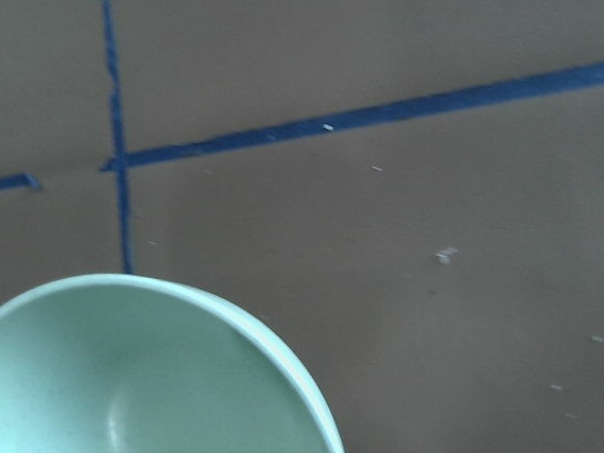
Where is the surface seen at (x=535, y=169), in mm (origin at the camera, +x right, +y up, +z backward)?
(109, 27, -229)

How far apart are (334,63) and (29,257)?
10.48 inches

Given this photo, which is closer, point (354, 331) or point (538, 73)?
point (538, 73)

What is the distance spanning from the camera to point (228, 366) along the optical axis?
194 millimetres

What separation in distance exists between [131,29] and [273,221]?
6.48 inches

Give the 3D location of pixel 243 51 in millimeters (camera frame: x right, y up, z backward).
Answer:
(-35, 104, -289)

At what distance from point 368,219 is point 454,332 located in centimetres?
7.1

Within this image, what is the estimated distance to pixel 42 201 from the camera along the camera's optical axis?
35.8 centimetres

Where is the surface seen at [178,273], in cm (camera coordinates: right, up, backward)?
(-7.8, -3.0, -31.1)

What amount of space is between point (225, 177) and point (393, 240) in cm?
10.8

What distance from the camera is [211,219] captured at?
0.300 m

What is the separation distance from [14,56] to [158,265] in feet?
0.669

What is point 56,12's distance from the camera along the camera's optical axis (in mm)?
349

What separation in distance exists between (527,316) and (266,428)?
131 millimetres

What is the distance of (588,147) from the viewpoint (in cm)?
22.0

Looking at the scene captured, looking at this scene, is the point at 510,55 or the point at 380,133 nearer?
the point at 510,55

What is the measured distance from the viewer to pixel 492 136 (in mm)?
236

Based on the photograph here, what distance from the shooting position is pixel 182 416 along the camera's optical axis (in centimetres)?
20.0

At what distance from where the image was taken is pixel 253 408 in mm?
193

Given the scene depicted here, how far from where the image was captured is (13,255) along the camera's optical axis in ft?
1.218

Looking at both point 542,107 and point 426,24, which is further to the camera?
point 426,24
